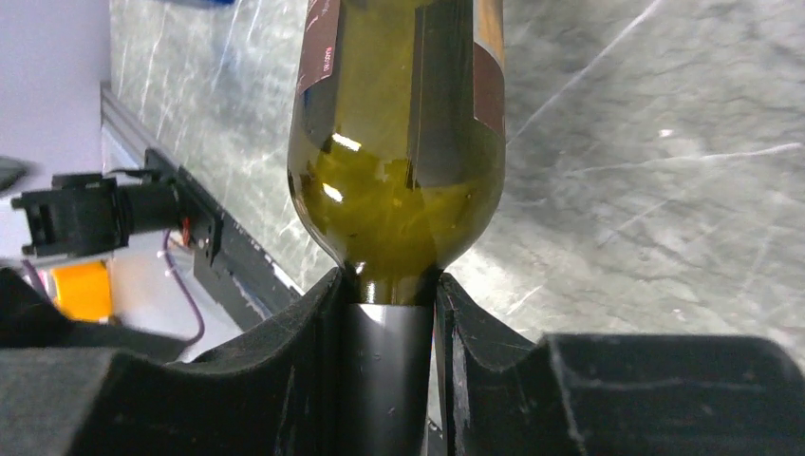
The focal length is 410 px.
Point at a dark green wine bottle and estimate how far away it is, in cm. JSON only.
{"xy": [398, 157], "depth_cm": 11.2}
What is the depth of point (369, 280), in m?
0.12
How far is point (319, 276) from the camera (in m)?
0.38
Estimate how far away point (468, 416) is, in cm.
7.3
